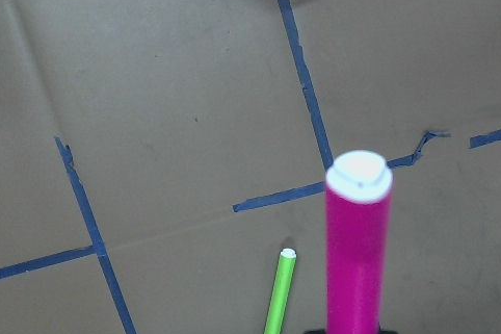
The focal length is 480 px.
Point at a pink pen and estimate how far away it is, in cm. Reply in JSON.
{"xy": [360, 177], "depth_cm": 11.2}
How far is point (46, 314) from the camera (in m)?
0.482
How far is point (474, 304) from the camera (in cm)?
48.6
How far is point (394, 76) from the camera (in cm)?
45.1
